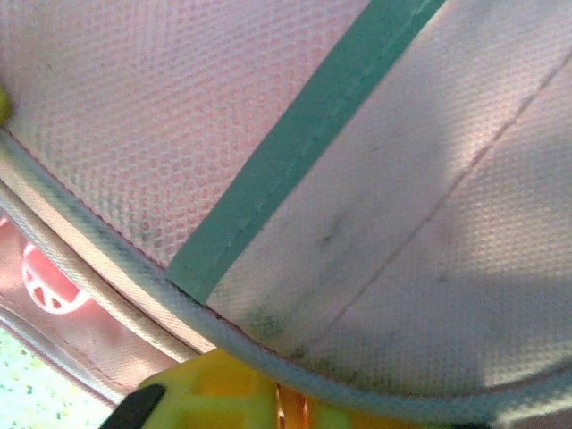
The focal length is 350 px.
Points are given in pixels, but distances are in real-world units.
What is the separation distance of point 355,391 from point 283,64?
2.37 inches

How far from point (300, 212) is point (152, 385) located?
0.042m

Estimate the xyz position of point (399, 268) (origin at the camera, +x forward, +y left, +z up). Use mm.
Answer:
(64, -20, -9)

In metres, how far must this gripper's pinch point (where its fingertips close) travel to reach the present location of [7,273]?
0.110

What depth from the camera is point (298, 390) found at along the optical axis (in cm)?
6.3

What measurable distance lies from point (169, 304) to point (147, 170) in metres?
0.027

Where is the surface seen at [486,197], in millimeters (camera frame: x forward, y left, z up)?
(61, -35, 4)

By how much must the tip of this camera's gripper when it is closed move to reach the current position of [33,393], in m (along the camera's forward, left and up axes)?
(0.056, 0.111, -0.041)

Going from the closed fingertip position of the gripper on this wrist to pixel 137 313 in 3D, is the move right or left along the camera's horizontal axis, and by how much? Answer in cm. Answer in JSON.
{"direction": "left", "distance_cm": 4.0}

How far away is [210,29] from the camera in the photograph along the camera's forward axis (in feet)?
0.223

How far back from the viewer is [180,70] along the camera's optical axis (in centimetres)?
6.9

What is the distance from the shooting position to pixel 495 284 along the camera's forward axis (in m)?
0.061

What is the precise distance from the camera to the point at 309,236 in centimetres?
6.4

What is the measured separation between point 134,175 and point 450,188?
6.0 cm

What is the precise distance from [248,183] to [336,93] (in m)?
0.023

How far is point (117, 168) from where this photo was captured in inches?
2.78

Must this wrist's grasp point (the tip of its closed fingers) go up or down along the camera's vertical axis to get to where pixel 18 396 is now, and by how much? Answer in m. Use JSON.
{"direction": "down", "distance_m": 0.042}

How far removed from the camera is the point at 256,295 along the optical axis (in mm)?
66

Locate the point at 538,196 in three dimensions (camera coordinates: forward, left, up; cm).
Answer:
(5.9, -4.3, 0.4)

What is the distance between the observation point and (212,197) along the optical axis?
69 millimetres

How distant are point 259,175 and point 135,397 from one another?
0.146ft

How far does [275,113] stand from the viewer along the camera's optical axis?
0.218ft
